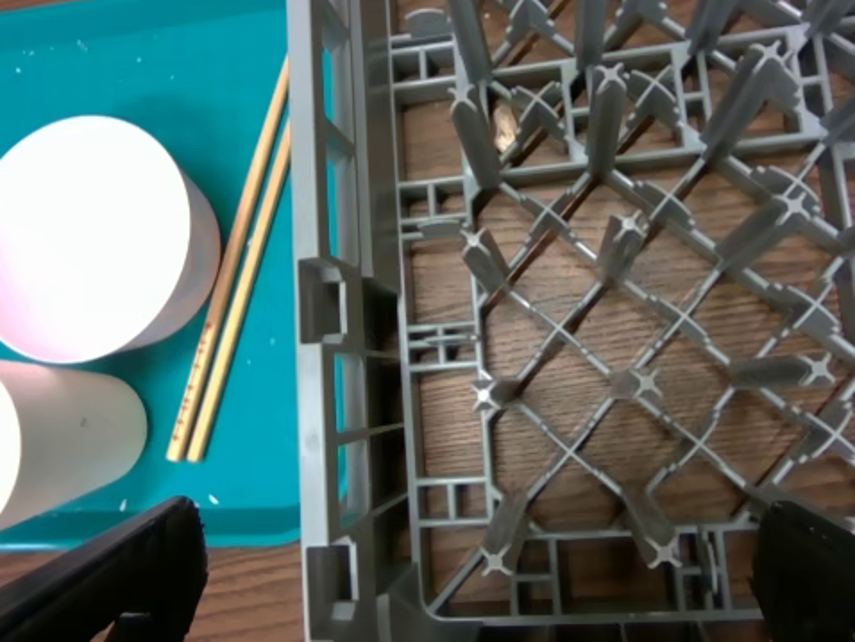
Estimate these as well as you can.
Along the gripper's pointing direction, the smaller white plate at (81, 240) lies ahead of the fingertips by 215 millimetres.
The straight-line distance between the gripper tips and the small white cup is 225 millimetres.
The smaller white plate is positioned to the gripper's left.
